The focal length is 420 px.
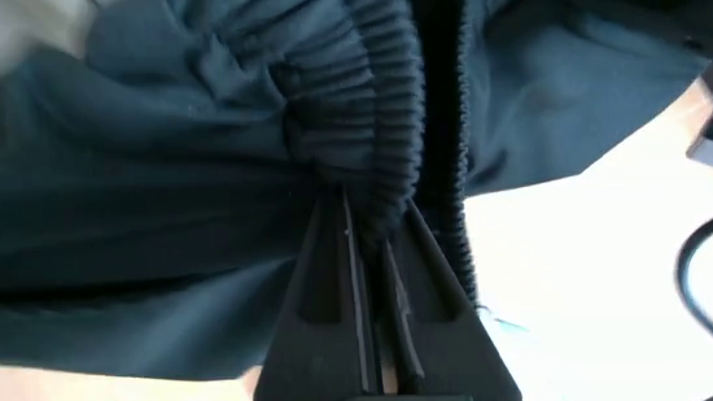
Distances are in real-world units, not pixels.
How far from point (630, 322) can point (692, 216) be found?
1.256ft

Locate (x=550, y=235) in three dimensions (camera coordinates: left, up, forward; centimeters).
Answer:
(-58.7, -10.8, 132.0)

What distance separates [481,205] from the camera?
129.8 cm

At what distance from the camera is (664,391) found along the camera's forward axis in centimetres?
127.5

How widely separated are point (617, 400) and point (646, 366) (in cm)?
13.2

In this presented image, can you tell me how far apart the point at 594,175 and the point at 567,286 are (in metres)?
0.349

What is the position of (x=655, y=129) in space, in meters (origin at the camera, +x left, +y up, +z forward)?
(-0.919, 0.219, 1.364)

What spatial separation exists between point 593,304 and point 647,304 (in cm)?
16.5

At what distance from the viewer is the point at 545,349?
4.182 feet

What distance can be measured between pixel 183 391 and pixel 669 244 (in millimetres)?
1513

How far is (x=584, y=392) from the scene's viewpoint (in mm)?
1263

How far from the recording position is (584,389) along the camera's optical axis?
1.265m

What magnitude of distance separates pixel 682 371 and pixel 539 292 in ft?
1.539

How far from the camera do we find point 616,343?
128.9cm

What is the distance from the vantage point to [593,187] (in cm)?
134.2

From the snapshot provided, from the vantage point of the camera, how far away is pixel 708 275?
1.334 m

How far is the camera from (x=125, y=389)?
1139mm

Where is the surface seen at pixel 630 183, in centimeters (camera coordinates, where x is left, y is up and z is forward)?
(-84.4, 5.1, 135.4)
